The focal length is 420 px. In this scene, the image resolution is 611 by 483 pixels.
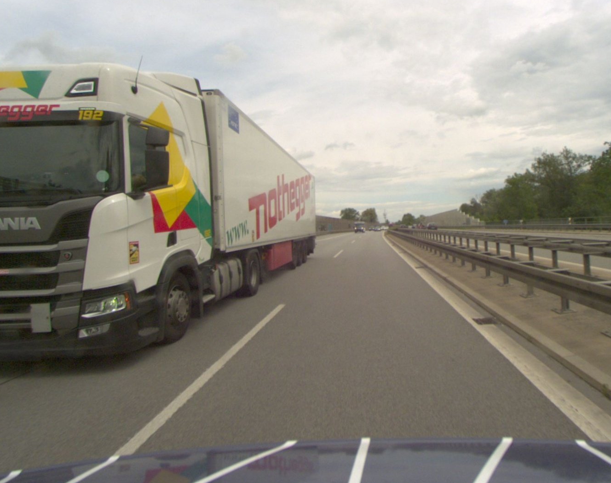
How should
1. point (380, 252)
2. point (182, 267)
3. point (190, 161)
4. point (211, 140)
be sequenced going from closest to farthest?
point (182, 267) → point (190, 161) → point (211, 140) → point (380, 252)

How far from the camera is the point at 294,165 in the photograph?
14.9 meters

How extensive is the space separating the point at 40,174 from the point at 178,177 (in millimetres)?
2101

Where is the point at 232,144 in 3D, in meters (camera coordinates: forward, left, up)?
(8.37, 1.36, 1.89)

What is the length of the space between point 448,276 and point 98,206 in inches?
367

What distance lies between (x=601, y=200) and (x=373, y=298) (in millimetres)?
79536

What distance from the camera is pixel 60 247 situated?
4.88 m

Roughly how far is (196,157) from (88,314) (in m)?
2.90

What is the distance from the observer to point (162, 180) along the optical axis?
17.1 feet

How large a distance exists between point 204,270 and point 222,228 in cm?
102

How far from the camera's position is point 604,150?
5096cm

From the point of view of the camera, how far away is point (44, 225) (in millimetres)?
4944

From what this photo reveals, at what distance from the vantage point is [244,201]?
29.2 ft

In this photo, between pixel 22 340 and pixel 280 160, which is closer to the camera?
pixel 22 340

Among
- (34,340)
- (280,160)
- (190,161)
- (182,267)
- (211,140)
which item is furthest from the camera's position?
(280,160)

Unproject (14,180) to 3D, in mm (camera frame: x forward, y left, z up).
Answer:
(6372, 3912, 845)

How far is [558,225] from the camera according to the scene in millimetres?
34955

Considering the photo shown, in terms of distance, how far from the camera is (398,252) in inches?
909

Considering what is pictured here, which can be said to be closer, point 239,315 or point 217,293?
point 217,293

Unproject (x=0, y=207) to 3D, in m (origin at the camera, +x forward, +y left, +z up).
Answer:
(5.18, 3.31, 0.38)

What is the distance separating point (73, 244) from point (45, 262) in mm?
375

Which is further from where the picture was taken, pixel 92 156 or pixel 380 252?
pixel 380 252

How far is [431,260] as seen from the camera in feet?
53.0
